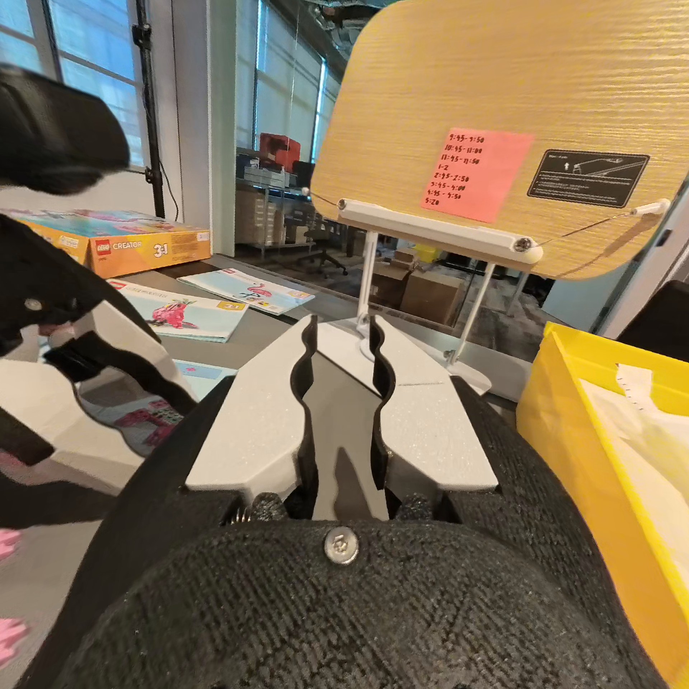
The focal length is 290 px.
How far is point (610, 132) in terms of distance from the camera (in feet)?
0.753

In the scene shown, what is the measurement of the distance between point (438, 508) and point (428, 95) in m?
0.381

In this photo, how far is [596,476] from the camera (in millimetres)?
125

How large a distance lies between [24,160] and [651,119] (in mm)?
369

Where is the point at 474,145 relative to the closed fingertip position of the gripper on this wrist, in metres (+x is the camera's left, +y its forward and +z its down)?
(-0.125, 0.125, -0.178)

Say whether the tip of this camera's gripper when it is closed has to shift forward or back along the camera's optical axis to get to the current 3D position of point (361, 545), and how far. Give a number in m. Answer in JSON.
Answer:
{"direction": "back", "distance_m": 0.103}

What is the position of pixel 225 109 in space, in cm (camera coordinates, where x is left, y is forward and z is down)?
(120.9, 292.8, -237.9)

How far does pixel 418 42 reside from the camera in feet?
0.995

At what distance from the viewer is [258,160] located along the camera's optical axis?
3526 millimetres

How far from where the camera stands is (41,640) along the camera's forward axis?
0.367 ft

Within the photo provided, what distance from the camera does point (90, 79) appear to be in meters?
2.342

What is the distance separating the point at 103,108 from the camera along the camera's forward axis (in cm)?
10.0

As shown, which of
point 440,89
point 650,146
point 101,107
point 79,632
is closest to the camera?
point 79,632

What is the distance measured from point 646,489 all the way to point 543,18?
371mm

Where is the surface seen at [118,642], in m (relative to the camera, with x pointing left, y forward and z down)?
(0.031, 0.040, 0.041)

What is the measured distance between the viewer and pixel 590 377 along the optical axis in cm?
28.9

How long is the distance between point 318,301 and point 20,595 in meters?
0.451

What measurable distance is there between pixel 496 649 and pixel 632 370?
253 millimetres

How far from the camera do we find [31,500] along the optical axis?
0.505ft

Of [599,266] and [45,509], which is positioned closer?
[45,509]

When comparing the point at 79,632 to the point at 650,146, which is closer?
the point at 79,632

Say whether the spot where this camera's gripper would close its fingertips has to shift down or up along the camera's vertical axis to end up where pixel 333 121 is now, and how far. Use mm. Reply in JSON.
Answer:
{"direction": "up", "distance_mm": 261}

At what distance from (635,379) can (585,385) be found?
58 millimetres

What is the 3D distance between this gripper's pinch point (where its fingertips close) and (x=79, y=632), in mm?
130

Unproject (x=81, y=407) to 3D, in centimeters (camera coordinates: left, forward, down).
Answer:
(12.2, 13.4, 2.9)

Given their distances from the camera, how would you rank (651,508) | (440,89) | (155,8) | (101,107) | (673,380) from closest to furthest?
1. (101,107)
2. (651,508)
3. (673,380)
4. (440,89)
5. (155,8)

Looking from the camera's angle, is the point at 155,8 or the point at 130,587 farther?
the point at 155,8
